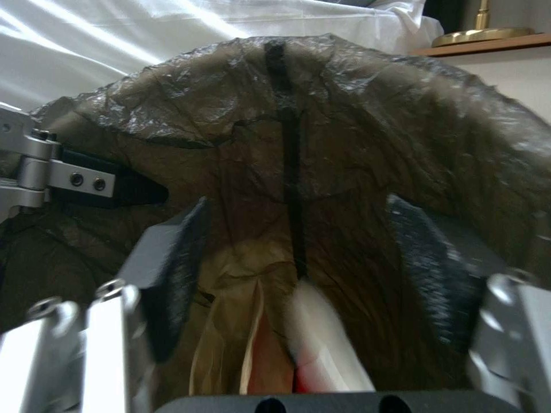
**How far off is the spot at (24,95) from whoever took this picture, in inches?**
14.8in.

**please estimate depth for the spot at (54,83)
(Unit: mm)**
389mm.

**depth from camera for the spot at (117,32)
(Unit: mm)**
417mm.

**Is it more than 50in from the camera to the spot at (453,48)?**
No.

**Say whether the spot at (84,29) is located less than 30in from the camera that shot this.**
Yes.

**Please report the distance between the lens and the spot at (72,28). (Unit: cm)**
38.3cm.

